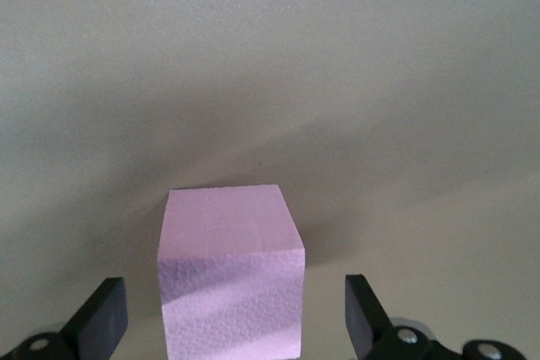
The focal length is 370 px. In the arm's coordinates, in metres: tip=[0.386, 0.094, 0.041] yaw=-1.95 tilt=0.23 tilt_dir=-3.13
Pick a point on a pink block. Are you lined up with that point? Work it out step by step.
Pink block: at (230, 288)
Where the gripper would land: (236, 280)
Gap right in the image ≈ -0.003 m
Gap up in the image ≈ 0.007 m, after correcting for the viewing angle (in raw pixels, the point is below the landing spot)
Image right, in the arm's axes = (cos(yaw), sin(yaw)) = (cos(-1.95), sin(-1.95)) = (-0.370, -0.929)
Image up, in the arm's axes = (-sin(yaw), cos(yaw)) = (0.929, -0.370)
Move = gap right × image right + gap up × image up = -0.003 × (-0.370, -0.929) + 0.007 × (0.929, -0.370) = (0.008, 0.000) m
Goal = tip + move = (0.386, 0.094) + (0.008, 0.000) = (0.394, 0.094) m
Length of the move = √(0.008² + 0.000²) = 0.008 m
Lined up (within 0.02 m)? 0.008 < 0.02, so yes
